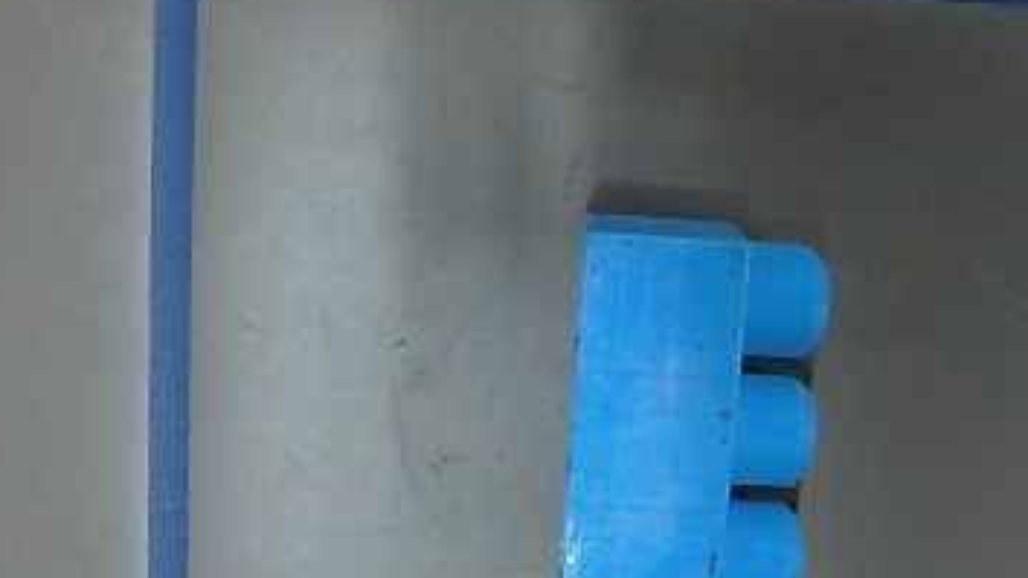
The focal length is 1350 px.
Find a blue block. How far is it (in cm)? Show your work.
Pixel: (683, 460)
Endpoints: (571, 420), (818, 439)
Size in pixels = sqrt((818 - 571)^2 + (439 - 420)^2) = 248 px
Physical size ≈ 5.9 cm
Depth = focal length * physical size / size in pixels = 1350 * 5.9 / 248 = 32.1 cm
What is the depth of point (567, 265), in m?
0.33
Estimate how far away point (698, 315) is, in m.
0.30
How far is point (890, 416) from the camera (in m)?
0.34
